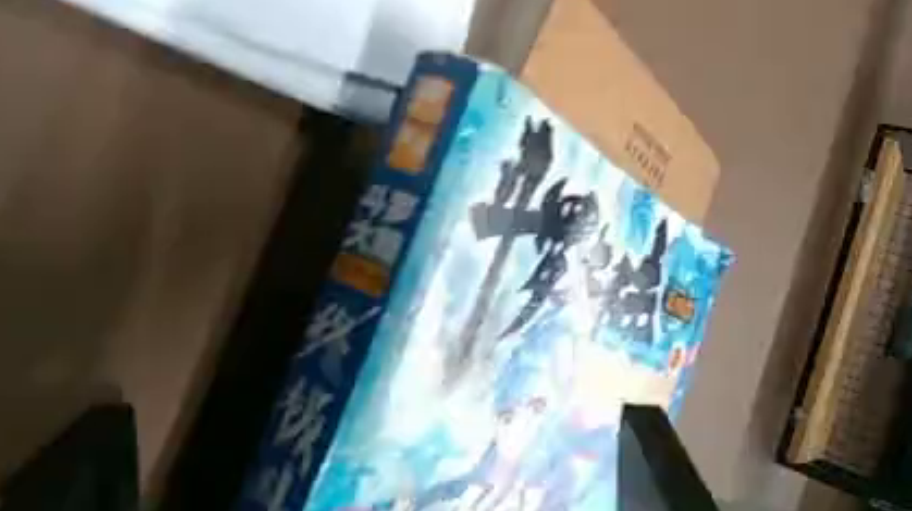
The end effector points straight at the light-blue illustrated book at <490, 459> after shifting 21 mm right and 19 mm down.
